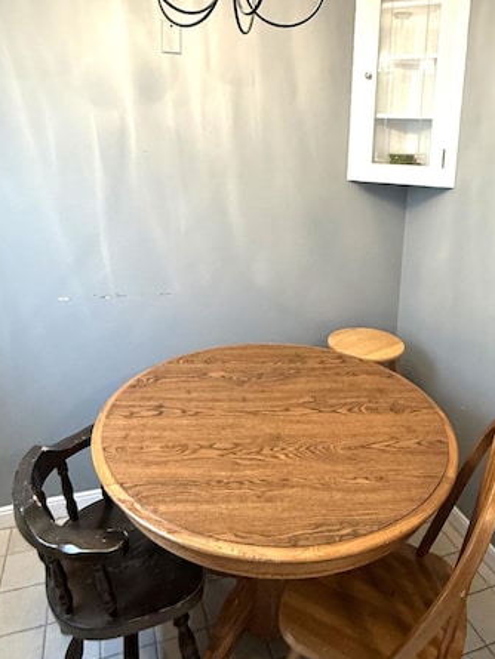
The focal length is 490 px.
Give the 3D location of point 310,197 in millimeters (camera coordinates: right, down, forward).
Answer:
(282, -598, 2061)

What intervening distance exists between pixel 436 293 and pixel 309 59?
45.3 inches

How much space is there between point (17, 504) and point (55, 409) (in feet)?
3.21

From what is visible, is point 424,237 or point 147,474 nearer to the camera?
point 147,474

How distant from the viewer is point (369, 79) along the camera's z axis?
1.85m

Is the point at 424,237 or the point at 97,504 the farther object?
the point at 424,237

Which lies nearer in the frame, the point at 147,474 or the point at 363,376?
the point at 147,474

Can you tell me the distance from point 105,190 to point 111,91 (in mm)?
379

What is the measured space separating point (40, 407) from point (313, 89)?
172cm

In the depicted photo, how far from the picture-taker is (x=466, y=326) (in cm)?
197

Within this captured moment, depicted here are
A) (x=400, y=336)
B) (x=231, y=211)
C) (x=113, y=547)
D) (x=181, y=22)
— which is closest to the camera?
(x=113, y=547)

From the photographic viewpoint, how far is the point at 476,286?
1.87m

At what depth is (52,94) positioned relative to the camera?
1.66 metres

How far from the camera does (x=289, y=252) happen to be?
2138 mm

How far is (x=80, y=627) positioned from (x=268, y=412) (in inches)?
24.6

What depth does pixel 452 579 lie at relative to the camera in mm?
1014

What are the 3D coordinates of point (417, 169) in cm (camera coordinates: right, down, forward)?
(72, -68, 191)

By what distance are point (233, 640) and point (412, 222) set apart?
1657 mm

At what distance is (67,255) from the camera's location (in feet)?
6.27

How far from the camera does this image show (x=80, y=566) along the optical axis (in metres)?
1.19

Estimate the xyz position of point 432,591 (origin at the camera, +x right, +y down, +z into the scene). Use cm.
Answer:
(47, 62, 139)

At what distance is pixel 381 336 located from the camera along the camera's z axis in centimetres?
218

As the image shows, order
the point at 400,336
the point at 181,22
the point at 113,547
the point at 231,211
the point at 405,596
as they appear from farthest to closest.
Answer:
1. the point at 400,336
2. the point at 231,211
3. the point at 181,22
4. the point at 405,596
5. the point at 113,547
